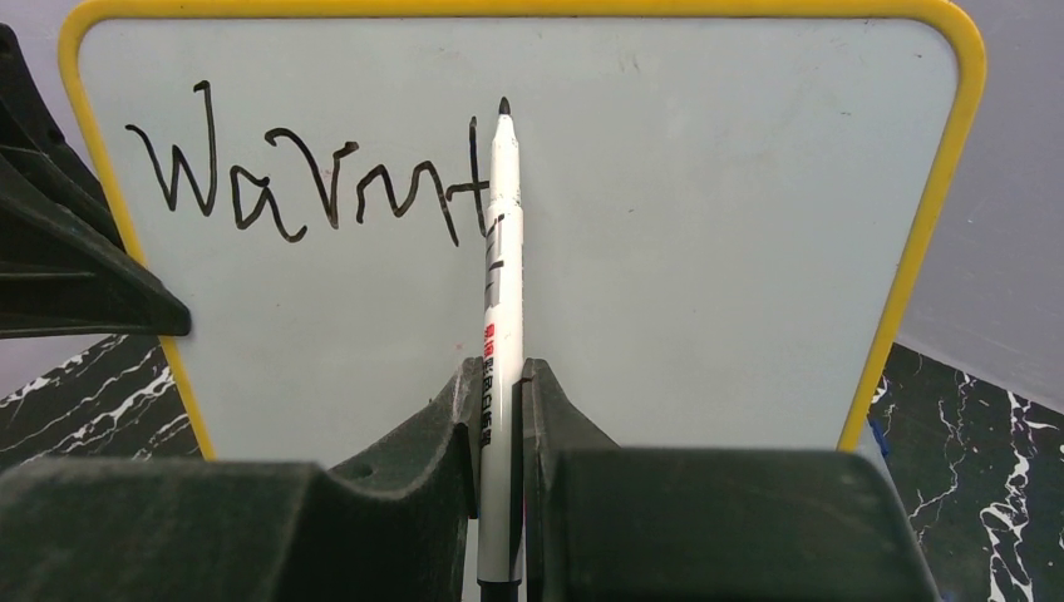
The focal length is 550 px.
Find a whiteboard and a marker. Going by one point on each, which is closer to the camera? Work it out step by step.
Whiteboard: at (733, 138), depth ≈ 15.9 cm
Marker: at (500, 561), depth ≈ 10.7 cm
Depths: 10.7 < 15.9
Answer: marker
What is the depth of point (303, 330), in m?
0.21
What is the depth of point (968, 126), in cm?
14.8
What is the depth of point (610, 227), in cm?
17.8
